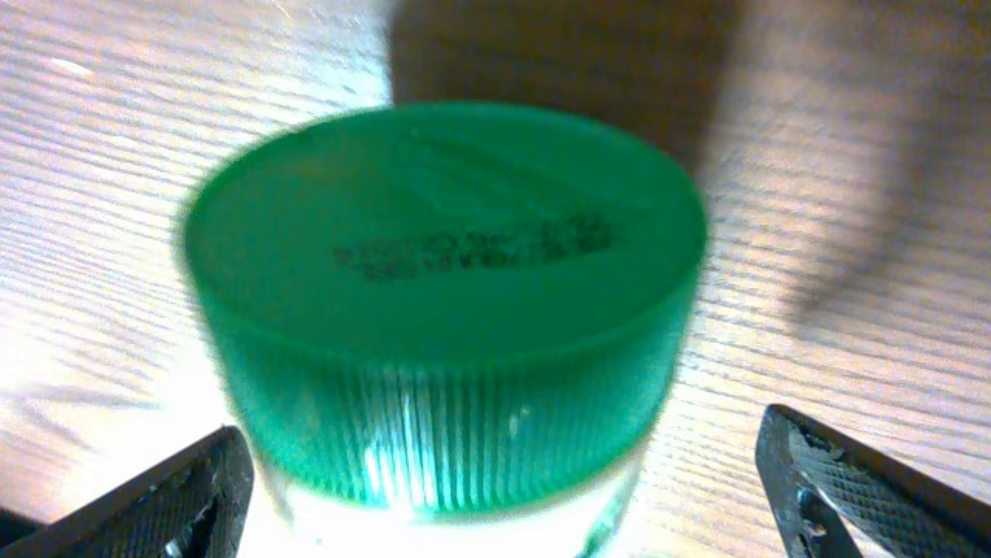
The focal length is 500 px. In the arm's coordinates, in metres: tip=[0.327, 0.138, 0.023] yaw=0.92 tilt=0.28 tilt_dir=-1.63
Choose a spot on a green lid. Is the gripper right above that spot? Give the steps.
Green lid: pixel (445, 248)
Going straight down, the gripper lands at: (525, 336)
Offset right in the image ~ -0.004 m
Offset up in the image ~ 0.048 m
Image right, in the arm's axes = (cos(yaw), sin(yaw)) = (cos(0.92), sin(0.92)) = (0.606, 0.796)
Image up, in the arm's axes = (-sin(yaw), cos(yaw)) = (-0.796, 0.606)
Move = offset right * image right + offset up * image up = -0.004 * (0.606, 0.796) + 0.048 * (-0.796, 0.606) = (-0.041, 0.026) m
Target = tip + move = (0.327, 0.138) + (-0.041, 0.026) = (0.286, 0.164) m
Length of the move = sqrt((-0.041)**2 + 0.026**2) = 0.049 m
Lined up (within 0.02 m)? 0.049 >= 0.02, so no
